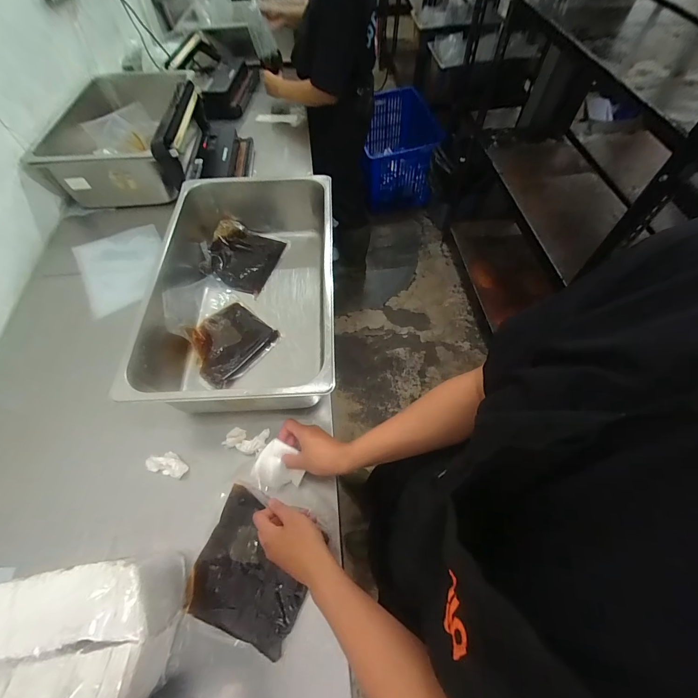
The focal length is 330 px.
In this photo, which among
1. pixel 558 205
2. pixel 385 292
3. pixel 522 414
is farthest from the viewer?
pixel 385 292

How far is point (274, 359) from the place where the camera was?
26.39 inches

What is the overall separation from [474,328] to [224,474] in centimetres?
154.7

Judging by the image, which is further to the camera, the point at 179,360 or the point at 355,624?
the point at 179,360

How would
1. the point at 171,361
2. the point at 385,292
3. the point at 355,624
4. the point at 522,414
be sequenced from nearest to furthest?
1. the point at 522,414
2. the point at 355,624
3. the point at 171,361
4. the point at 385,292

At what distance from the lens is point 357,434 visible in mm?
1451

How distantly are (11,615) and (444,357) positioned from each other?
5.232 feet

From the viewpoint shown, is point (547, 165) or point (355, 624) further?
point (547, 165)

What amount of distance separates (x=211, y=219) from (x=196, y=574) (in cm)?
72.1

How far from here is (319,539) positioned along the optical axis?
408 millimetres

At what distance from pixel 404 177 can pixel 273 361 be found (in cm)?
200.1

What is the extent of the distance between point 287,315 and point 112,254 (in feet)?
1.628

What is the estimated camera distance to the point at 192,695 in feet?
1.361

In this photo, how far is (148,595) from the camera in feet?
1.220

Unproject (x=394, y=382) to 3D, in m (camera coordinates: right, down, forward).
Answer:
(0.216, 0.160, 1.591)

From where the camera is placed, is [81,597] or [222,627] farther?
[222,627]

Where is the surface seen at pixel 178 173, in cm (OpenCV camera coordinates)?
(-42.2, -43.1, 80.6)

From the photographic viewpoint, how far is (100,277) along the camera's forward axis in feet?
2.541

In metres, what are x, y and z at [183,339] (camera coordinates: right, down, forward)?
(-0.315, -0.019, 0.622)

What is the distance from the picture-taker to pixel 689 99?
30.24 inches

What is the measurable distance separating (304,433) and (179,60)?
180.7 centimetres

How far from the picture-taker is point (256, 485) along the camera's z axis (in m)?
0.521

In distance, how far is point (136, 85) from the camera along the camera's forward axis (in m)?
1.110
